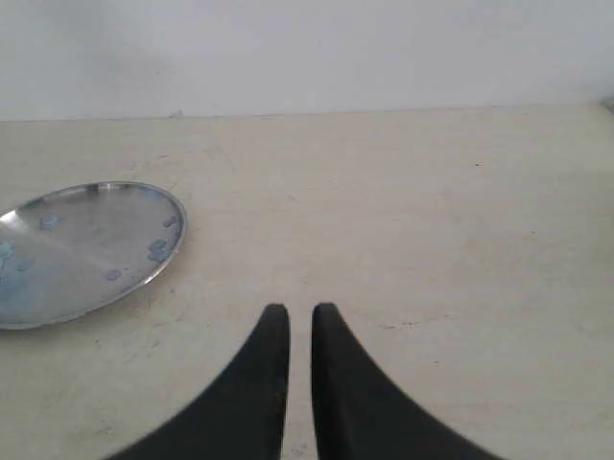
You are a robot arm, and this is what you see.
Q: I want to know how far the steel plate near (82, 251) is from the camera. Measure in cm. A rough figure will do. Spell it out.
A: forty-five centimetres
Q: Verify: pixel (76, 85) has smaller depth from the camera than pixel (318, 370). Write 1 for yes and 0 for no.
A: 0
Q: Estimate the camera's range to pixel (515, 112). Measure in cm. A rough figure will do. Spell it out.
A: sixty-five centimetres
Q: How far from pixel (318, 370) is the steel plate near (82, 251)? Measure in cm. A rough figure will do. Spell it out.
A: forty-two centimetres
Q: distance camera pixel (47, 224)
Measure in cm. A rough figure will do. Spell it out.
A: forty-eight centimetres
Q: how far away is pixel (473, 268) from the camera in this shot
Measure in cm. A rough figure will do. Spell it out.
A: thirty-nine centimetres
